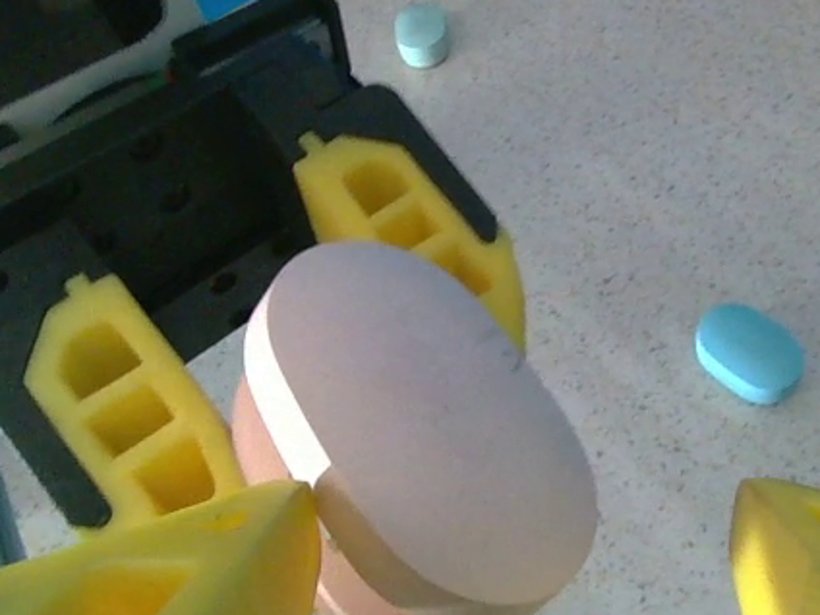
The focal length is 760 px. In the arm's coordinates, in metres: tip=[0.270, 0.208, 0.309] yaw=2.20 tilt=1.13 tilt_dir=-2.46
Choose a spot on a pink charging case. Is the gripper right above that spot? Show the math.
Pink charging case: pixel (376, 579)
Spot straight below the gripper: (527, 527)
Error right in the picture ≈ -0.018 m
Error up in the picture ≈ -0.007 m
Picture right, in the arm's axes = (cos(yaw), sin(yaw)) = (cos(2.20), sin(2.20)) = (-0.589, 0.808)
Picture up, in the arm's axes = (-sin(yaw), cos(yaw)) = (-0.808, -0.589)
Move = error right × picture right + error up × picture up = -0.018 × (-0.589, 0.808) + (-0.007) × (-0.808, -0.589) = (0.016, -0.010) m
Target = tip + move = (0.270, 0.208) + (0.016, -0.010) = (0.286, 0.198) m
Distance to move = √(0.016² + (-0.010)²) = 0.019 m
Lined up (within 0.02 m)? 0.019 < 0.02, so yes
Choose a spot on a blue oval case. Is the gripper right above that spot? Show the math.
Blue oval case: pixel (749, 352)
Spot straight below the gripper: (527, 527)
Error right in the picture ≈ 0.091 m
Error up in the picture ≈ 0.169 m
Picture right, in the arm's axes = (cos(yaw), sin(yaw)) = (cos(2.20), sin(2.20)) = (-0.589, 0.808)
Picture up, in the arm's axes = (-sin(yaw), cos(yaw)) = (-0.808, -0.589)
Move = error right × picture right + error up × picture up = 0.091 × (-0.589, 0.808) + 0.169 × (-0.808, -0.589) = (-0.190, -0.026) m
Target = tip + move = (0.270, 0.208) + (-0.190, -0.026) = (0.080, 0.182) m
Distance to move = √((-0.190)² + (-0.026)²) = 0.192 m
Lined up (within 0.02 m)? 0.192 ≥ 0.02, so no
